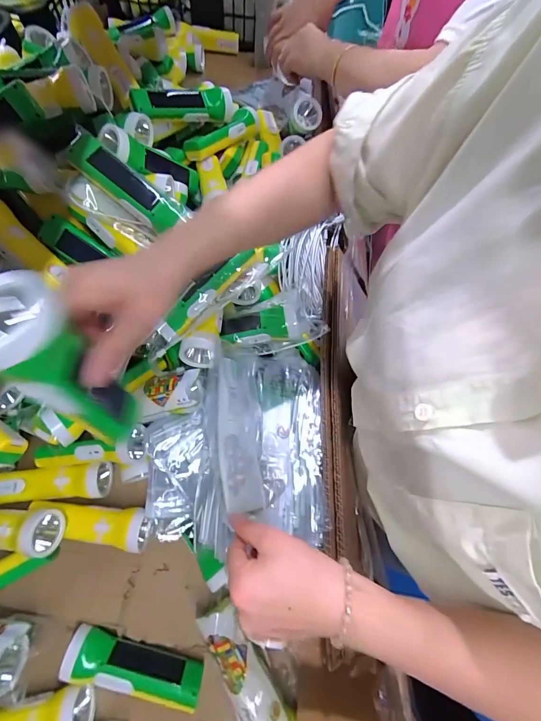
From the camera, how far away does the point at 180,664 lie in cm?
42.4

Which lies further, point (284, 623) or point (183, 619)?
point (183, 619)

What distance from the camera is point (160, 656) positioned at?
1.397 feet

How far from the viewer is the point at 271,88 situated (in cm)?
71.8

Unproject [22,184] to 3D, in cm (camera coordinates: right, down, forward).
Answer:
(-29.1, -20.7, 35.3)

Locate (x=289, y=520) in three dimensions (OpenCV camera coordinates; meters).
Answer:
(0.019, 0.182, 0.390)

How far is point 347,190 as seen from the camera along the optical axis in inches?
11.55

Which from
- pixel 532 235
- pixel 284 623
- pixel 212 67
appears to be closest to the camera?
pixel 532 235

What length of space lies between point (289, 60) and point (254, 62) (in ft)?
1.331

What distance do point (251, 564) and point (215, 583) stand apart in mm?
193

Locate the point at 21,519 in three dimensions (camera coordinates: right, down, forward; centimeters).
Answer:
(-32.2, 20.3, 41.0)

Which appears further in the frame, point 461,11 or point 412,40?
point 412,40

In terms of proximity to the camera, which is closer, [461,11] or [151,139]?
[461,11]

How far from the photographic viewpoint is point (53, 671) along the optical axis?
417 mm

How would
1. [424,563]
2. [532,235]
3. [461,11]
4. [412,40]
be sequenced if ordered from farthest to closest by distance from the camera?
[412,40], [461,11], [424,563], [532,235]

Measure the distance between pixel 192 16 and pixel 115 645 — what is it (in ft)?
4.105

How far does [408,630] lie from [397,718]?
0.108m

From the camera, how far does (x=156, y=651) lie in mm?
429

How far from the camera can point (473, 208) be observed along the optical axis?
202 millimetres

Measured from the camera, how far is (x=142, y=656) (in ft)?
1.378

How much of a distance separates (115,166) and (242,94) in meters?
0.494

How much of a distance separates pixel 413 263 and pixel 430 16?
20.22 inches

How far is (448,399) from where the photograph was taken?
0.221 meters
